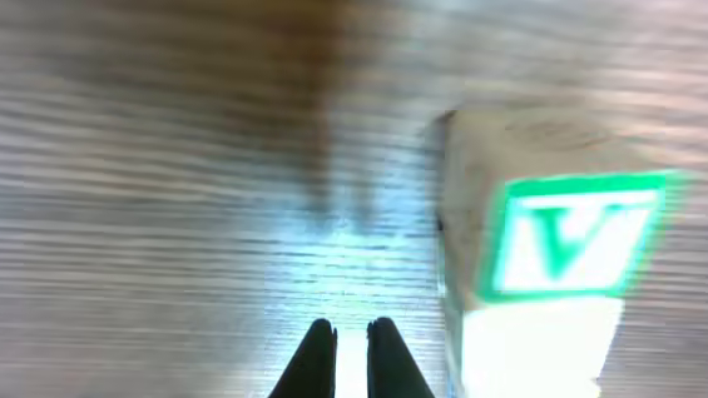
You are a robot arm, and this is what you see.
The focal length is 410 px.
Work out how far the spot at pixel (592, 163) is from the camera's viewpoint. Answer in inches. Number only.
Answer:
2.7
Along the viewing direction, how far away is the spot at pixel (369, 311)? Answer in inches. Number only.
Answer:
4.9
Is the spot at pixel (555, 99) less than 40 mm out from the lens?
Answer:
no
